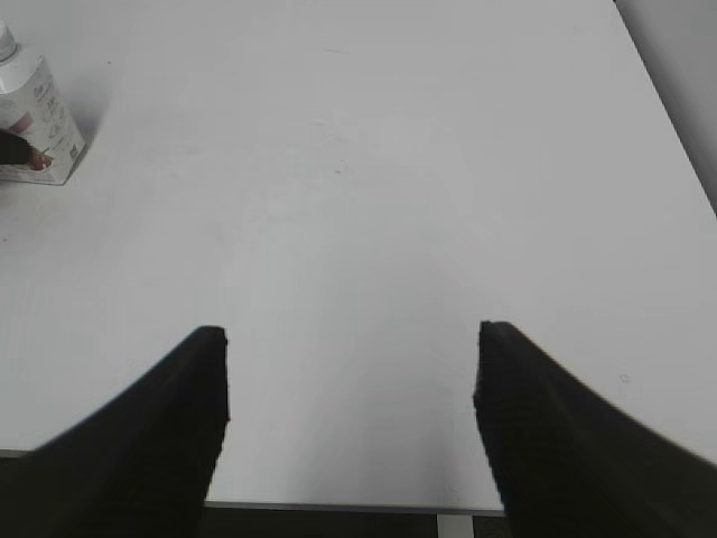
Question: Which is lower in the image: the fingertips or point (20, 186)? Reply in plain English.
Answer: In the image, the fingertips appear lower than point (20, 186).

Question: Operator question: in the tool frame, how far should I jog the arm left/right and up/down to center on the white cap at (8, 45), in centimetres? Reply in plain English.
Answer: Move the gripper 22.9 cm left and 4.4 cm up.

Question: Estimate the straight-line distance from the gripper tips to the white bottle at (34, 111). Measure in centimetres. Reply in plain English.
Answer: About 38.7 cm straight-line.

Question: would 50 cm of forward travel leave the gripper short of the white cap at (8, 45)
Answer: no

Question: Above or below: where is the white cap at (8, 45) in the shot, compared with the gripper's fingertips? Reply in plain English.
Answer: The white cap at (8, 45) appears above the gripper's fingertips in the shot.

